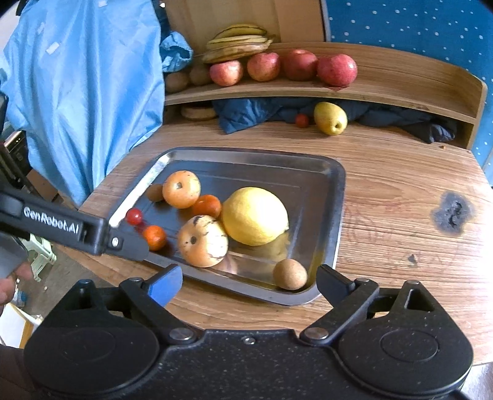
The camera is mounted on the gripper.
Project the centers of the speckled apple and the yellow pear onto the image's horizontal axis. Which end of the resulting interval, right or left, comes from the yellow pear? right
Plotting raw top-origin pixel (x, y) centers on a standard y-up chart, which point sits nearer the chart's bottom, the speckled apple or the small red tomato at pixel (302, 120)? the small red tomato
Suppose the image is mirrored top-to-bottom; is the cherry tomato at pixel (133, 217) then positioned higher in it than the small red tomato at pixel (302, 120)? yes
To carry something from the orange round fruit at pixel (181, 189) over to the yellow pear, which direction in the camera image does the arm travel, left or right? right
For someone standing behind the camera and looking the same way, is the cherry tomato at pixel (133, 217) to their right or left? left
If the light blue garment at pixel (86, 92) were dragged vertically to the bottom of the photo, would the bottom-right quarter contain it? no
